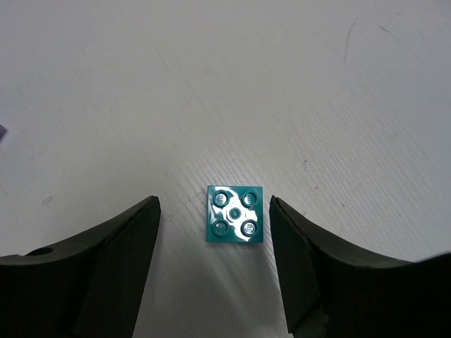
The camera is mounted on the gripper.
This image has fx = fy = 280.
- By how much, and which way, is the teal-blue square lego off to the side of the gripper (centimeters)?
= right 1.1
